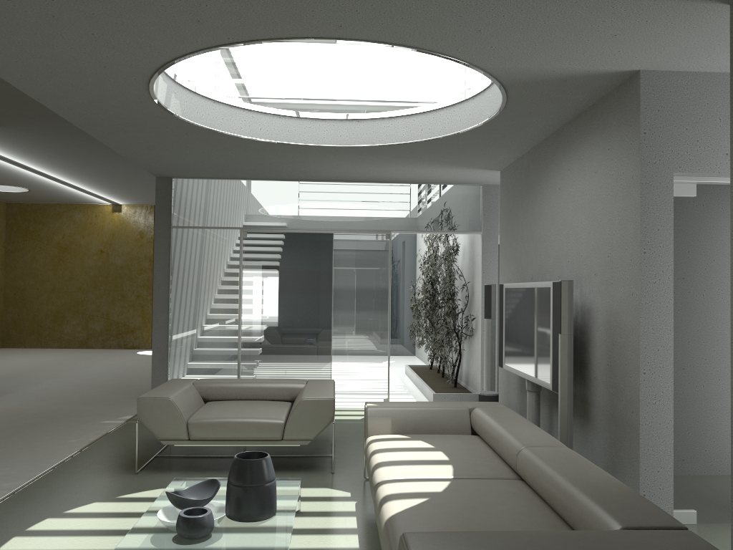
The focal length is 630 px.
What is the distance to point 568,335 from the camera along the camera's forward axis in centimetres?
399

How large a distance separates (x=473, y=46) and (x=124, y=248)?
41.6 feet

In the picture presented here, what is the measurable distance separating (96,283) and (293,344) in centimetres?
874

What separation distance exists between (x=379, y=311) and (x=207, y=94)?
3386 mm

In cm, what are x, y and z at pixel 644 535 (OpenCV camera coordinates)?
(93, 87, 212)

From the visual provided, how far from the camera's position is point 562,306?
4.01 m

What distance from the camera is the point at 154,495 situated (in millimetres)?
4246

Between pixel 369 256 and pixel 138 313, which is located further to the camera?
pixel 138 313

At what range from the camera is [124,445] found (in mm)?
5596

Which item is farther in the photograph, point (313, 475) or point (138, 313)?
point (138, 313)

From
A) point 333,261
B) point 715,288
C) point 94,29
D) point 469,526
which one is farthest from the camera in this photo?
point 333,261

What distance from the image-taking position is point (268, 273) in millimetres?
7496

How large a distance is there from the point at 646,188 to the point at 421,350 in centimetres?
937

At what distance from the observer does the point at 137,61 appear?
369 centimetres

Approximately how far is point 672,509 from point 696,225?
5.54 ft

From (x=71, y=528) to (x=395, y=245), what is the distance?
10.6 meters

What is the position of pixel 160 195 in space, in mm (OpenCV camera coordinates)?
(-2431, -943, 7498)

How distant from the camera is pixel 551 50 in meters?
3.45

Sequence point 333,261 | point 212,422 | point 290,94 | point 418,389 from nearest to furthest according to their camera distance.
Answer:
point 212,422 < point 290,94 < point 333,261 < point 418,389

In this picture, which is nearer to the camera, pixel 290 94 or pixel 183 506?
pixel 183 506

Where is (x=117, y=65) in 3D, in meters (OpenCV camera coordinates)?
(-1.48, -1.24, 3.76)

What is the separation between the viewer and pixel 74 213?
14.4 meters

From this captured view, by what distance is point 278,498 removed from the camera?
3607 millimetres
